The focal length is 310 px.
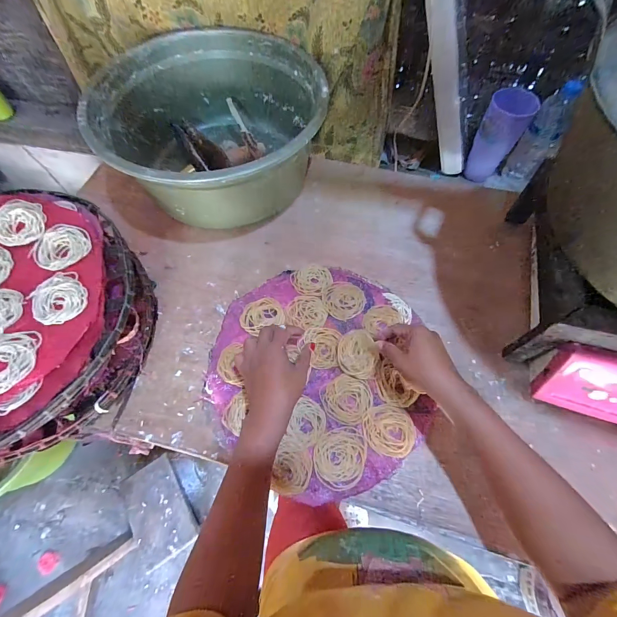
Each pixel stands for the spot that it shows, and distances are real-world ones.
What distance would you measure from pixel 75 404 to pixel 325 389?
0.352m

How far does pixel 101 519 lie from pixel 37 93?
1506mm

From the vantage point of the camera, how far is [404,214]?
64.2 centimetres

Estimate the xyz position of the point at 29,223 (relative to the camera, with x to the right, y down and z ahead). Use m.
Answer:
(-0.426, -0.129, 0.476)

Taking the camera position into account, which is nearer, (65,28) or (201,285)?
(201,285)

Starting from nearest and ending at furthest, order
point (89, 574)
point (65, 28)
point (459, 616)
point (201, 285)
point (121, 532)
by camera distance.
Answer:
point (459, 616), point (201, 285), point (65, 28), point (89, 574), point (121, 532)

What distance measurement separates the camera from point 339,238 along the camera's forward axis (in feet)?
2.010

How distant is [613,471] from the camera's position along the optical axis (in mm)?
427

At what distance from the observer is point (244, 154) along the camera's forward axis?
2.188 feet

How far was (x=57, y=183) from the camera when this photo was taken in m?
1.119

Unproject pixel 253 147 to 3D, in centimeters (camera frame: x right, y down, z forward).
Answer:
(-11.9, -34.7, 67.3)

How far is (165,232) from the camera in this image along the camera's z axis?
61.6cm

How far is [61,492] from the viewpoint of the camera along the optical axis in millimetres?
1268

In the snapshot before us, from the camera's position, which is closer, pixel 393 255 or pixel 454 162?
pixel 393 255

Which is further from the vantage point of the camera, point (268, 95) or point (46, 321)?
point (268, 95)

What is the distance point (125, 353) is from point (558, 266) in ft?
2.017

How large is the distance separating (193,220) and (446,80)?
56.1cm

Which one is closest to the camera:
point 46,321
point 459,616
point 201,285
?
point 459,616

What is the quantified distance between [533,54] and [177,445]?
3.167 feet

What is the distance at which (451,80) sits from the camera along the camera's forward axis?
0.605 metres

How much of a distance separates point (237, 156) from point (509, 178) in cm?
63.3

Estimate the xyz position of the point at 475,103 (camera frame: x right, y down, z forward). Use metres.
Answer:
(0.377, -0.464, 0.704)

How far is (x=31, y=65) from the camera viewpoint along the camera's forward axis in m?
0.890
